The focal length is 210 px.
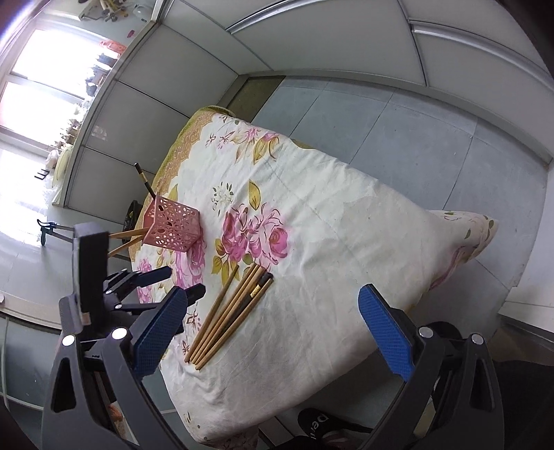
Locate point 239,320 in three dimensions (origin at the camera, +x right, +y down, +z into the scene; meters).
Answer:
(-0.046, 0.125, 0.269)

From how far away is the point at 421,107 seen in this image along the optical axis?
44.1 cm

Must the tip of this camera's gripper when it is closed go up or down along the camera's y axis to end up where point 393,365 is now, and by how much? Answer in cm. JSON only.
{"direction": "down", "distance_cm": 2.0}

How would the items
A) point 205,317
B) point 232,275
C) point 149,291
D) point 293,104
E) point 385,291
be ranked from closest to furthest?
point 385,291, point 232,275, point 205,317, point 149,291, point 293,104

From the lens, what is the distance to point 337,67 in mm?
549

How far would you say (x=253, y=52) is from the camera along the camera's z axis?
71.3cm

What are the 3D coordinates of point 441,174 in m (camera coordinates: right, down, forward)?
(0.415, -0.135, 0.393)

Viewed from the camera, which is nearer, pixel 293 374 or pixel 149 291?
pixel 293 374

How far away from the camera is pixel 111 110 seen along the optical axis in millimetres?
759

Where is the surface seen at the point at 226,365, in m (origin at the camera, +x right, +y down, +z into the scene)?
(-0.069, 0.203, 0.267)

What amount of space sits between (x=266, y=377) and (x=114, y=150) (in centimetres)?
127.2

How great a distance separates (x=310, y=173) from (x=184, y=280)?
317 millimetres

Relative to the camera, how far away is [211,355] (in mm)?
290

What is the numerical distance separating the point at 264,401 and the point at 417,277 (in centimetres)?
23.6

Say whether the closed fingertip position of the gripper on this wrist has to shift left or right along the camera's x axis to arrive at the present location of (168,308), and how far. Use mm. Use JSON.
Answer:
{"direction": "left", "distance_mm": 51}

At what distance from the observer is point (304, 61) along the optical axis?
62.1 cm

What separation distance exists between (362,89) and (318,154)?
1.892 feet

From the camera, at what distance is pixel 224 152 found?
413mm

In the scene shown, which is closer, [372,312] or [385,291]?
[372,312]

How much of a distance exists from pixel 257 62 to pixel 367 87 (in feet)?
1.82

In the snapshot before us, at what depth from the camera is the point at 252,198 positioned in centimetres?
31.5

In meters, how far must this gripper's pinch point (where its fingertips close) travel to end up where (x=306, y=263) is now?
0.11

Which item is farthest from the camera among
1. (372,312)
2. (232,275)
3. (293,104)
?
(293,104)

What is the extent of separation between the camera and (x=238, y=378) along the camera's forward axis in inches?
9.69

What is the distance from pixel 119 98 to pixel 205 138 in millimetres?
829

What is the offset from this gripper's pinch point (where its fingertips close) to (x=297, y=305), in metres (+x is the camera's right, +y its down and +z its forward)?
(0.026, 0.048, 0.094)

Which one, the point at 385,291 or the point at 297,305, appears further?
the point at 297,305
